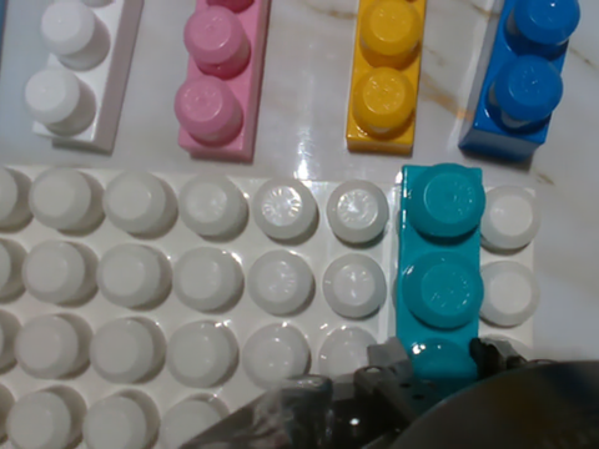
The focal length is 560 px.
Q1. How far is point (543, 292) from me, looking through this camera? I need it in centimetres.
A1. 26.0 cm from the camera.

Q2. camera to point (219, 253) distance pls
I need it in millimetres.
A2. About 248 mm.

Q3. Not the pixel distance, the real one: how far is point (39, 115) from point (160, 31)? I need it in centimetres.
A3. The distance is about 7.6 cm.

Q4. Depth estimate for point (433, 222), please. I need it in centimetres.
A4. Looks like 19.7 cm.

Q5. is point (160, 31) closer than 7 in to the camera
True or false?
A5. False.

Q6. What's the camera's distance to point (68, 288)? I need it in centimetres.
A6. Roughly 24.6 cm.

